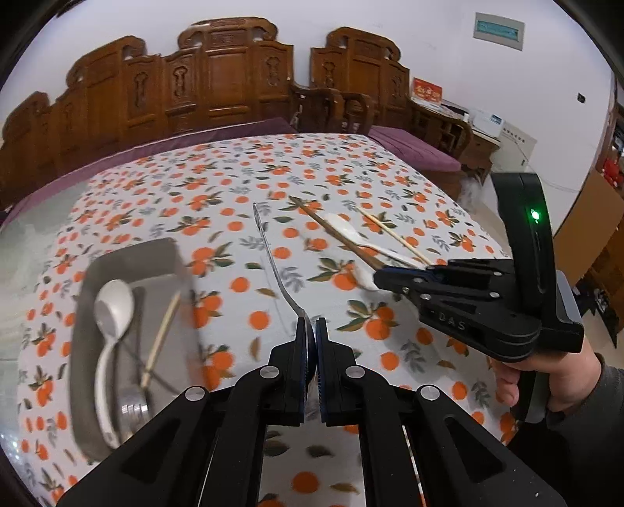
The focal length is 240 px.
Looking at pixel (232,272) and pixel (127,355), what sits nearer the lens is pixel (127,355).
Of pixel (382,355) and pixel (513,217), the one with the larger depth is pixel (382,355).
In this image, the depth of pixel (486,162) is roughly 124.4cm.
